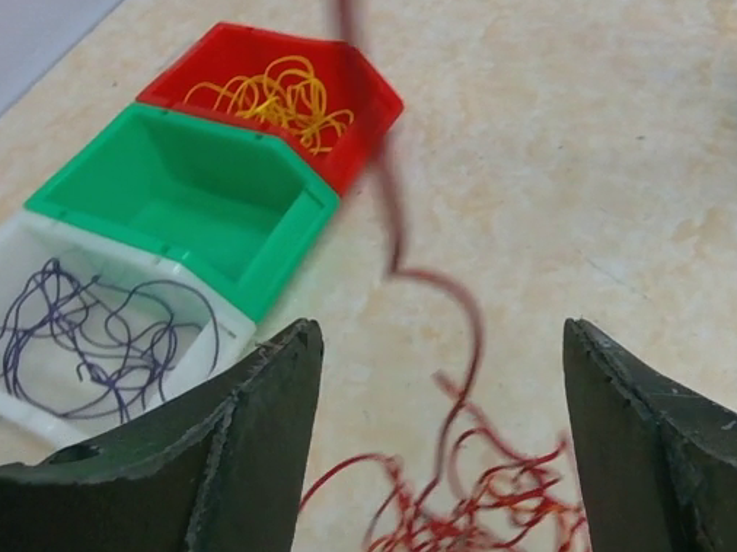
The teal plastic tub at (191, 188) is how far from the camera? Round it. 54 cm
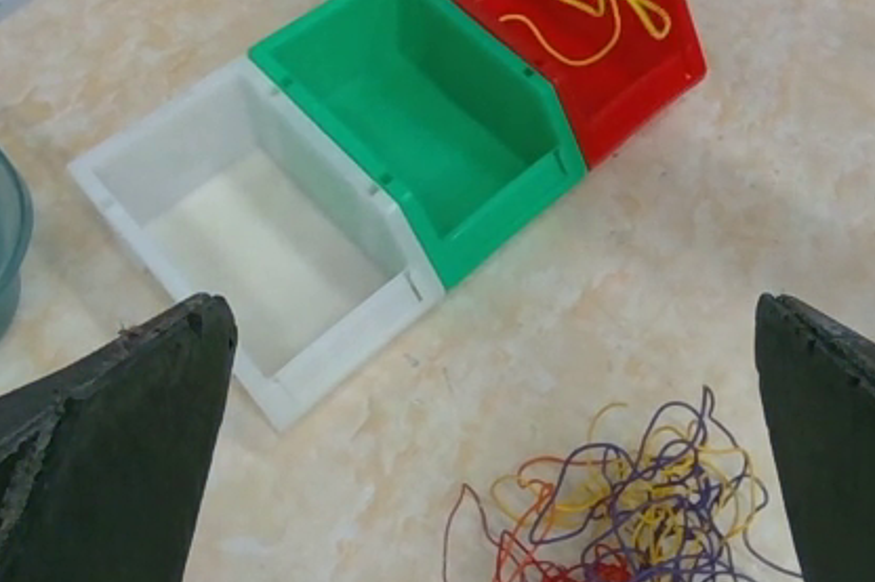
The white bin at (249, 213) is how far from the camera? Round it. 57 cm
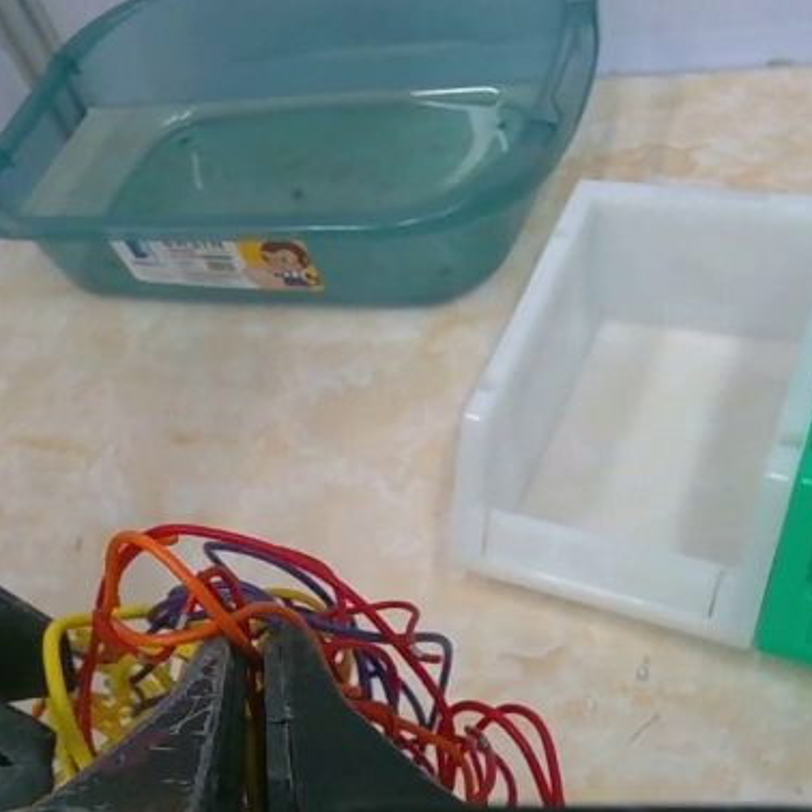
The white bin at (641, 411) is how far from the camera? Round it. 43 cm
